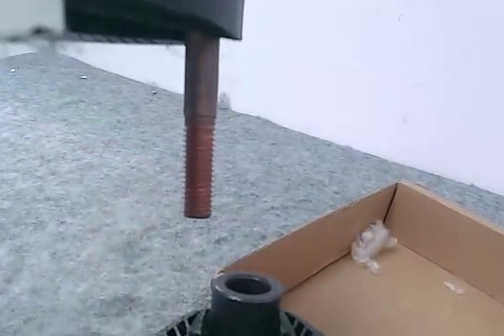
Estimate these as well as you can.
Q: Before I go further, how long is the copper bolt located at (201, 47)? Roughly is fine.
A: About 5 cm
